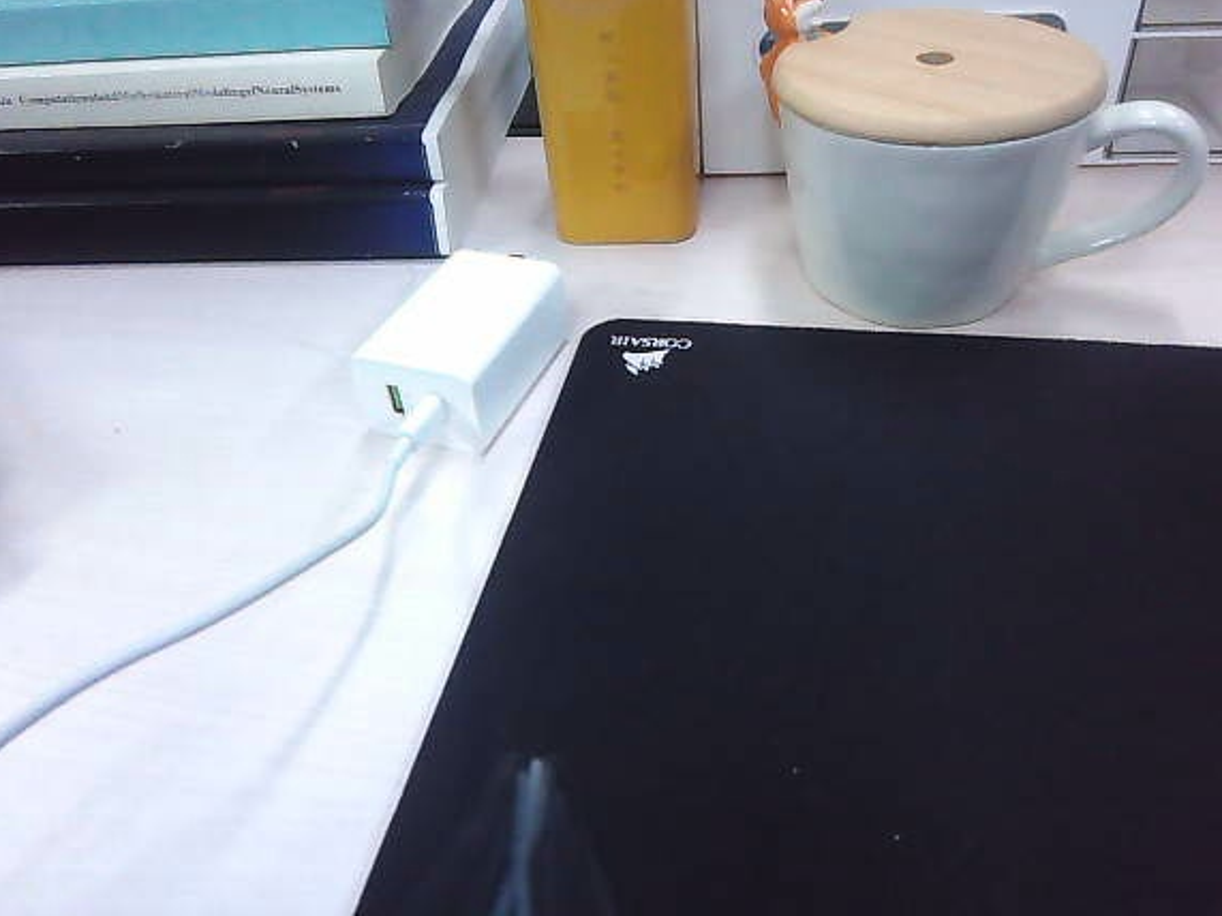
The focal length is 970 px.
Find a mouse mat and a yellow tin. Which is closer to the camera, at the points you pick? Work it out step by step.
Mouse mat: pixel (887, 619), depth ~ 24.0 cm
Yellow tin: pixel (604, 63), depth ~ 35.8 cm
Depths: 24.0 < 35.8
Answer: mouse mat
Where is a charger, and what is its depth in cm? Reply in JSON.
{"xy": [463, 343], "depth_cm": 30.8}
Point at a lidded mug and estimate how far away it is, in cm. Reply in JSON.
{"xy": [944, 165], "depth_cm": 29.3}
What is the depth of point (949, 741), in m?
0.214
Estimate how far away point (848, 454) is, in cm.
28.8
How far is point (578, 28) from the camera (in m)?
0.352
